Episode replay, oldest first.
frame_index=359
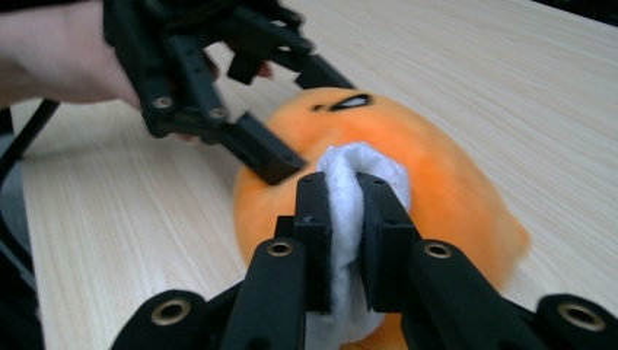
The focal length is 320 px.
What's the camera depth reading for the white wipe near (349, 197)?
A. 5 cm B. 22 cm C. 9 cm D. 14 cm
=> C
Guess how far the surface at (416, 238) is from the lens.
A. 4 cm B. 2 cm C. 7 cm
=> C
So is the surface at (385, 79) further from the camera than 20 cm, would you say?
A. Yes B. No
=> A
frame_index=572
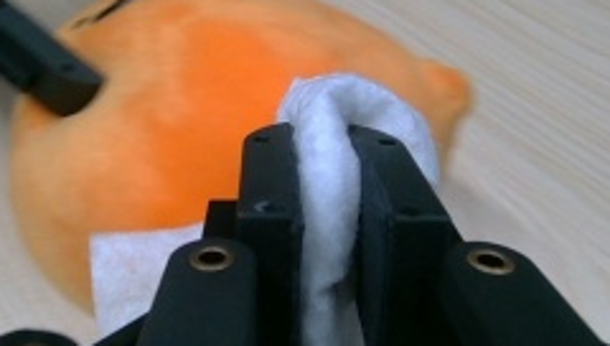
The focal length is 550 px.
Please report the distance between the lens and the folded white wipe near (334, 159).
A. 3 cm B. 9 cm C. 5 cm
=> B
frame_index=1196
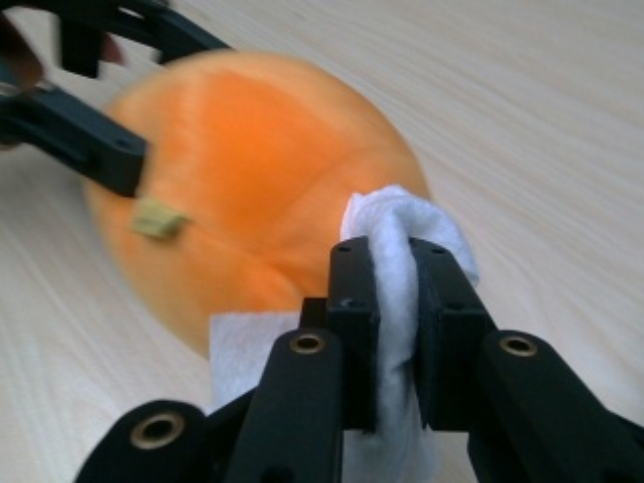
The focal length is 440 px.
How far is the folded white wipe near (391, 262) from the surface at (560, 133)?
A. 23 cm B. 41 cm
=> A
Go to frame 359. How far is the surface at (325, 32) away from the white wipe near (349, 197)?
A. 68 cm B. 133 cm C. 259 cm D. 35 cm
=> D
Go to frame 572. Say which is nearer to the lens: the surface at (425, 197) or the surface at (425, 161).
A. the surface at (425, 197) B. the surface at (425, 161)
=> A
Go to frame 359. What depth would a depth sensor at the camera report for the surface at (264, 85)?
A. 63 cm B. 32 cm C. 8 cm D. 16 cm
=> B
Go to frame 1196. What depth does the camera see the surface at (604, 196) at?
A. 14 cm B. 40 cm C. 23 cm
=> C
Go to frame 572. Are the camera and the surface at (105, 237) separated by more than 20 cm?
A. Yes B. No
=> B
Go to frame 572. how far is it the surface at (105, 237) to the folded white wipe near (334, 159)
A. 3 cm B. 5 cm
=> B
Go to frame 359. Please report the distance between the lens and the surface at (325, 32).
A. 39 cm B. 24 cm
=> A
